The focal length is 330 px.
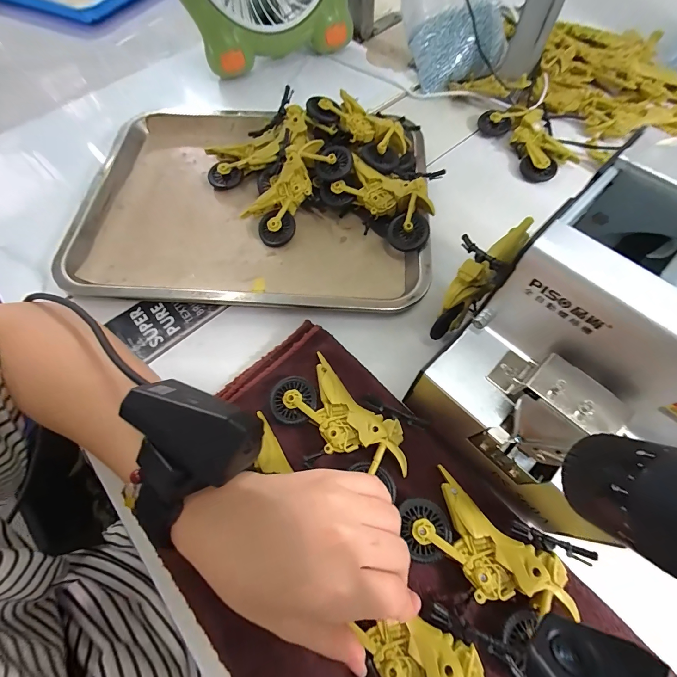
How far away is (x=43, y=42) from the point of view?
578 mm

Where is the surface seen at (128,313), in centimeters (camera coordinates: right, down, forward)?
(-19.7, -2.4, 30.8)

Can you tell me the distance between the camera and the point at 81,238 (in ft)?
1.068

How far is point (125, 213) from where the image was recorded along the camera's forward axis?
0.351 m

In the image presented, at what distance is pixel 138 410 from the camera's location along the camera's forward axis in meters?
0.167

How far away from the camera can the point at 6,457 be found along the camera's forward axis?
0.219 metres

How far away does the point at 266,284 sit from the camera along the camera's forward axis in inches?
12.32

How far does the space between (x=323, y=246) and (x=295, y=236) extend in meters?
0.031

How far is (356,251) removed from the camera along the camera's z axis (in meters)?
0.330

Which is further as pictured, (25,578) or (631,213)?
(25,578)

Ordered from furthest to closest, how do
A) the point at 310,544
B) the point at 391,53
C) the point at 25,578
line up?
the point at 391,53, the point at 25,578, the point at 310,544

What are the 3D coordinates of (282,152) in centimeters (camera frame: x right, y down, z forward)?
(-5.7, -18.7, 33.1)

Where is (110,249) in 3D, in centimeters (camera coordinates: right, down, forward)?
(-23.1, -9.0, 33.2)

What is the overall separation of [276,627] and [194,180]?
1.323 feet

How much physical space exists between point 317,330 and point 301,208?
144 mm

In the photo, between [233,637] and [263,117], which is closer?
[233,637]

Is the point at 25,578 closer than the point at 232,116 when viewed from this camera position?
Yes

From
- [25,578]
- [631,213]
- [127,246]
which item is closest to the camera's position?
[631,213]

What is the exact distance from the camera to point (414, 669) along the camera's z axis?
185mm

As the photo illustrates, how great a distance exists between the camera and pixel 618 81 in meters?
0.425

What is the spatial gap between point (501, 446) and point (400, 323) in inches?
5.58

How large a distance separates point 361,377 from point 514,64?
416 mm

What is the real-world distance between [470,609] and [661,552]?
0.166 meters
